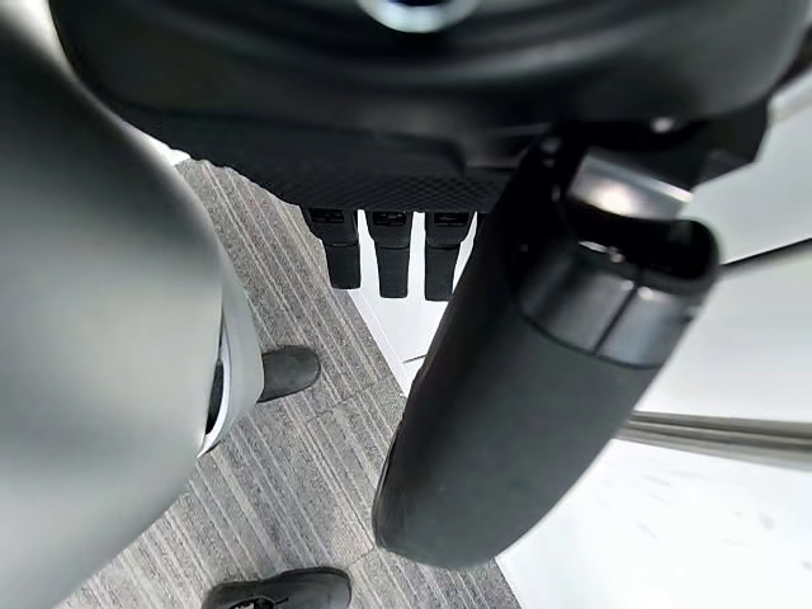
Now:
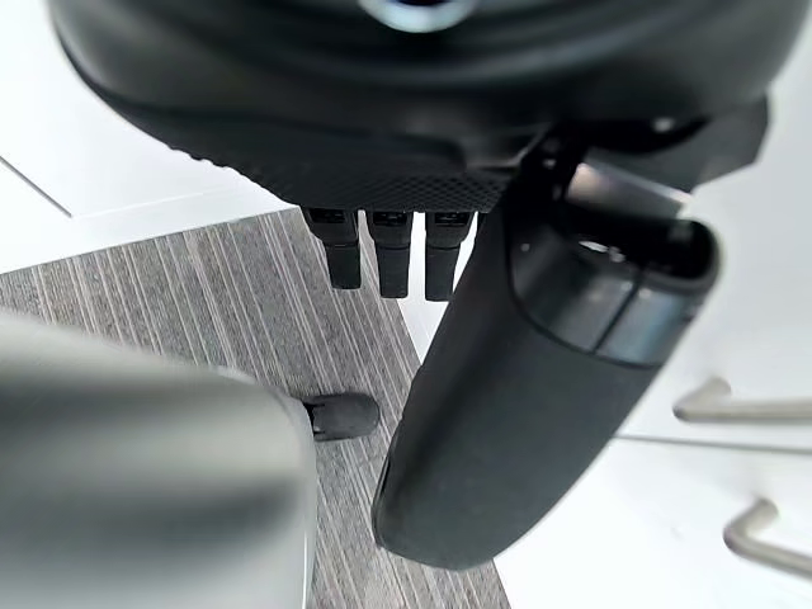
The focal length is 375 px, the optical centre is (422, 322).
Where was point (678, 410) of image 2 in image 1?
hidden
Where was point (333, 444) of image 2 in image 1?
[275, 404]
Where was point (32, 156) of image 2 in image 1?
out of view
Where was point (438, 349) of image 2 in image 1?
on the gripper
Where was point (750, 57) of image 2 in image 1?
on the gripper
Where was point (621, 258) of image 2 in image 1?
on the gripper
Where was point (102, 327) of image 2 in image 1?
hidden
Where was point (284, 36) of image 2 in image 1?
on the gripper
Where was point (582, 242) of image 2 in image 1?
on the gripper
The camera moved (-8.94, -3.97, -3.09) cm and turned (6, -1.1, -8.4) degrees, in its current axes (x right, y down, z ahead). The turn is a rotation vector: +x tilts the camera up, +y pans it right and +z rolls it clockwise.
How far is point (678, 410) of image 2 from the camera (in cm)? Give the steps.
Same point in image 1: hidden, so can't triangulate
Depth by eye ≈ 18.8 cm
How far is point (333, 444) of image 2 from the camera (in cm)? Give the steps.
Same point in image 1: (275, 404)
Lens distortion: small
Without the rotation = (275, 404) rotated by (-6, 1.1, 8.4) degrees = (266, 423)
Disparity in x = 266 - 333 = -67 px
Pixels from centre = 266 - 422 = -156 px
Depth = (focal length * move right - pixels from centre * move ahead) / disparity = (375 * (-8.94) - (-156) * (-3.09)) / (-67) = (-3352.5 - 482.04) / (-67) = -3834.54 / (-67) = 57.2 cm
